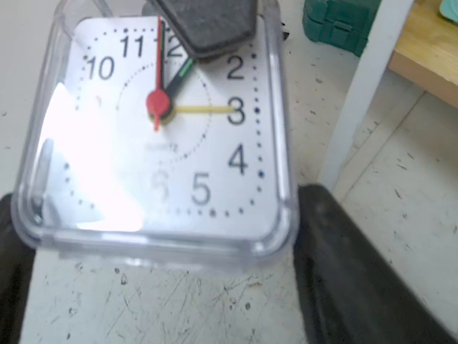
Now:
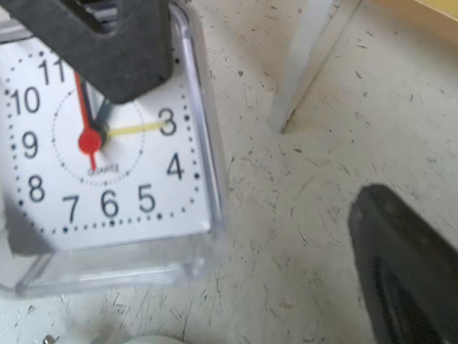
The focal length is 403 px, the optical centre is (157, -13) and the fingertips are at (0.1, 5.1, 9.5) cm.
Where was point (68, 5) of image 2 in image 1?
out of view
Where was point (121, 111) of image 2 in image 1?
[190, 90]
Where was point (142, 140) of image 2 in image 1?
[207, 123]
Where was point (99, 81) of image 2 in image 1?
[185, 24]
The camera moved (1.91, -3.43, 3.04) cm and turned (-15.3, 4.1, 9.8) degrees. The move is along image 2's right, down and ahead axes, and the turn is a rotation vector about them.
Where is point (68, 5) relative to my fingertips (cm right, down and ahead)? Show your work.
Match in image 1: out of view, so can't triangulate
Estimated depth ~ 8.2 cm
Right of the camera = (x - centre x) * depth / focal length = (68 - 157) * 8.2 / 403 = -1.8 cm
Down from the camera = (y - centre y) * depth / focal length = (5 - (-13)) * 8.2 / 403 = 0.4 cm
Offset = (right, down, depth) - fingertips = (-1.8, 0.4, 8.2) - (0.1, 5.1, 9.5) = (-1.9, -4.7, -1.3) cm
Would the fingertips close on that exact spot? no
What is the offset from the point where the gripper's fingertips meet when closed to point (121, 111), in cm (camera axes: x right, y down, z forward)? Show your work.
Match in image 1: (190, 90)
Lens distortion: small
With the camera's turn undone = (190, 90) rotated by (15.3, -4.1, -9.8) degrees = (168, -24)
Parallax in y = -24 - 111 = -135 px
Pixels from centre = -24 - (-13) = -11 px
Depth = (focal length * move down - pixels from centre * move ahead) / parallax = (403 * (-3.43) - (-11) * 3.04) / (-135) = (-1382.29 - (-33.44)) / (-135) = -1348.85 / (-135) = 10.0 cm
Right of the camera ~ -0.9 cm
Down from the camera ~ 2.9 cm
Offset = (right, down, depth) - fingertips = (-0.9, 2.9, 10.0) - (0.1, 5.1, 9.5) = (-1.0, -2.2, 0.5) cm
Would the fingertips close on that exact spot? maybe
